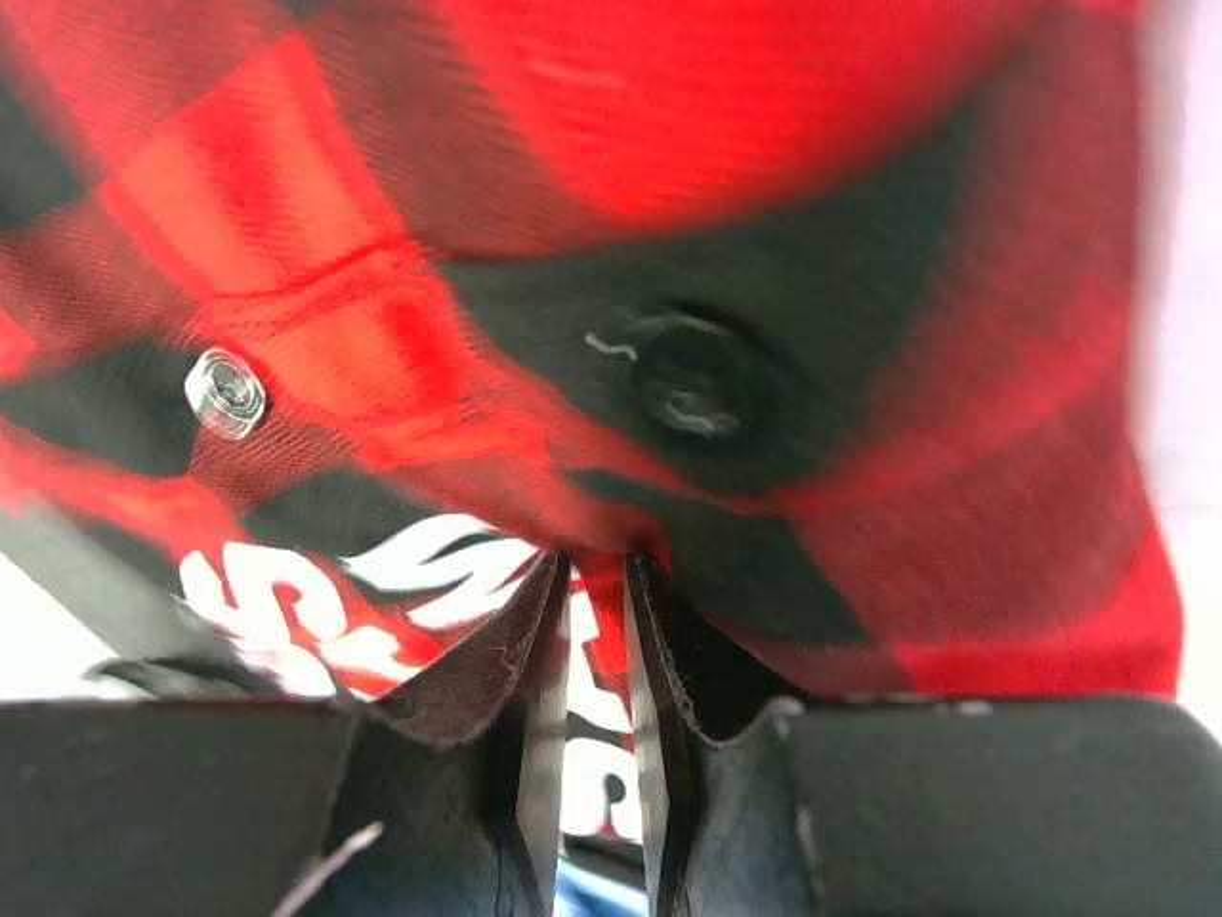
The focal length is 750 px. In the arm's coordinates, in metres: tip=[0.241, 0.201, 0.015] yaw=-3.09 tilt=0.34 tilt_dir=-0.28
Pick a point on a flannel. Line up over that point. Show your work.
Flannel: at (426, 209)
Where the gripper would land: (597, 564)
Offset right in the picture ≈ -0.029 m
Offset up in the picture ≈ 0.068 m
Picture right, in the arm's axes = (cos(yaw), sin(yaw)) = (cos(-3.09), sin(-3.09)) = (-0.999, -0.052)
Picture up, in the arm's axes = (-sin(yaw), cos(yaw)) = (0.052, -0.999)
Move = offset right · picture right + offset up · picture up = -0.029 · (-0.999, -0.052) + 0.068 · (0.052, -0.999) = (0.033, -0.066) m
New position = tip + move = (0.241, 0.201) + (0.033, -0.066) = (0.274, 0.135) m
Length of the move = √(0.033² + (-0.066)²) = 0.074 m
Lined up before moving (within 0.02 m)? 0.074 ≥ 0.02, so no
